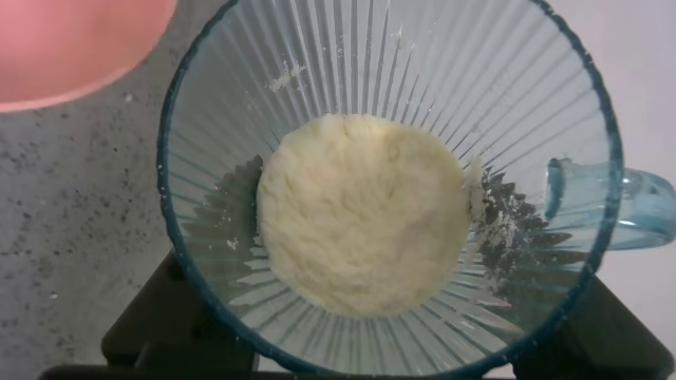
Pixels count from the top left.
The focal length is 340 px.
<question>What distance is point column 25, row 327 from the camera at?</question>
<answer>18.6 cm</answer>
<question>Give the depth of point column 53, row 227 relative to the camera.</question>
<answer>18.7 cm</answer>
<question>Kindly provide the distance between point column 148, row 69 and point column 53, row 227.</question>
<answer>10.6 cm</answer>
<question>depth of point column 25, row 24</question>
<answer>15.2 cm</answer>
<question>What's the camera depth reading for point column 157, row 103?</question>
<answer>21.8 cm</answer>
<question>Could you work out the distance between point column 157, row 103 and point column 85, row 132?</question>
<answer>4.5 cm</answer>
